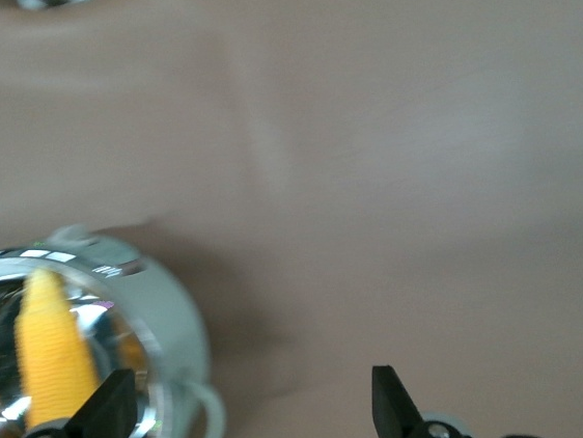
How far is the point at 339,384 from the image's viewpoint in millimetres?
431

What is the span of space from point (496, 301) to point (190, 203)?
0.340 meters

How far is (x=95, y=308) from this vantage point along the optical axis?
0.386m

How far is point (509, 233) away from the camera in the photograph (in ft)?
1.382

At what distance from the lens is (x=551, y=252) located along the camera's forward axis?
421 mm

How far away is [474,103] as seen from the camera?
0.416 metres

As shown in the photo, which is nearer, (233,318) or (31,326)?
(31,326)

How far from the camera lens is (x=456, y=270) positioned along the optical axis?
0.424 m

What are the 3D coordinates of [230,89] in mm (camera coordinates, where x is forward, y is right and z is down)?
(421, -64, -135)

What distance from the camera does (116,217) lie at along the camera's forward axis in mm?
430

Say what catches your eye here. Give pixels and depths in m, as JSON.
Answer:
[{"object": "pot", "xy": [174, 313], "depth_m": 0.372}, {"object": "corn", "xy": [53, 350], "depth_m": 0.281}]

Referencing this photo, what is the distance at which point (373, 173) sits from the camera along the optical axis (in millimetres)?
422

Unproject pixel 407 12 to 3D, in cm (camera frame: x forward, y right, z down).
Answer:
(41.4, 11.8, -21.0)

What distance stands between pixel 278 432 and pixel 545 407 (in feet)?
0.943

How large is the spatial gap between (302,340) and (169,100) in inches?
11.55

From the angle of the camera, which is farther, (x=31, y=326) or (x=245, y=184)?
(x=245, y=184)

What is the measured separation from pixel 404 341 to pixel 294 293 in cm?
12.9
